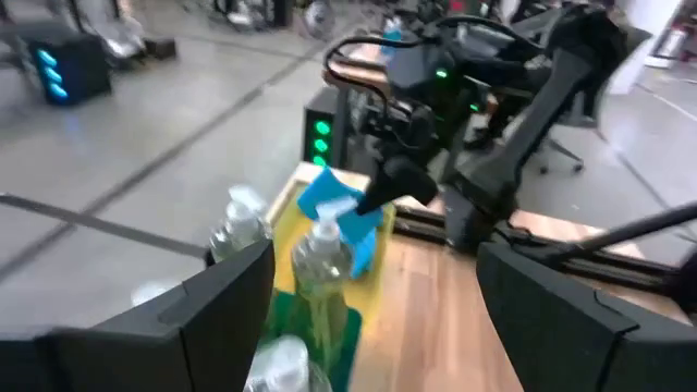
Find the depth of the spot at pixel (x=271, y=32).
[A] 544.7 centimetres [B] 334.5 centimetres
A
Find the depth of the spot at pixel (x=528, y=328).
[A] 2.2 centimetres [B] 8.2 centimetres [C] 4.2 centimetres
B
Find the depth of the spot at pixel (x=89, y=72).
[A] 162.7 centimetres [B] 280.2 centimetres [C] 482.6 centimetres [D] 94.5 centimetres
B
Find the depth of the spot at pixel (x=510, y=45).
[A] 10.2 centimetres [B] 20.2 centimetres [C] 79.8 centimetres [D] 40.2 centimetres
D
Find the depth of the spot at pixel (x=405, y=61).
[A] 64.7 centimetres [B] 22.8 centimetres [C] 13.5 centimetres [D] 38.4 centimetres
D
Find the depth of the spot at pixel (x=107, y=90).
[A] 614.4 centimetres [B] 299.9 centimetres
B
